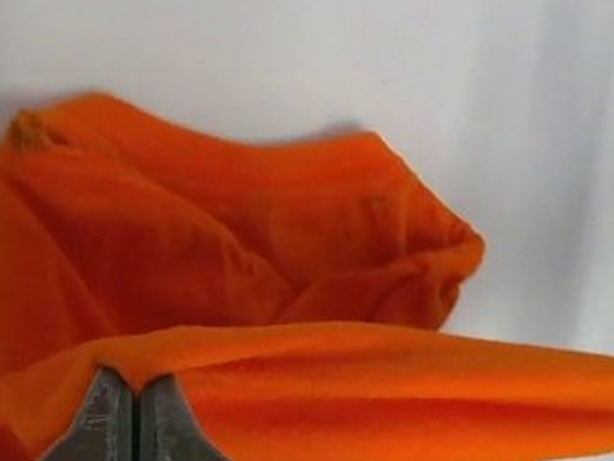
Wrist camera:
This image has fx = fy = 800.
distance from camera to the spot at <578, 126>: 45 cm.
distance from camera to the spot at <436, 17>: 34 cm.
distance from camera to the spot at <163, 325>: 24 cm.
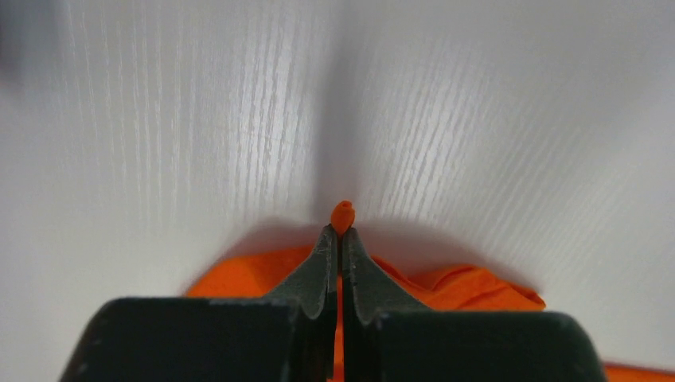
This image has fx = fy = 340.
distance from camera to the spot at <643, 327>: 19 cm.
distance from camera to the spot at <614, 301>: 18 cm.
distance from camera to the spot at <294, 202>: 15 cm.
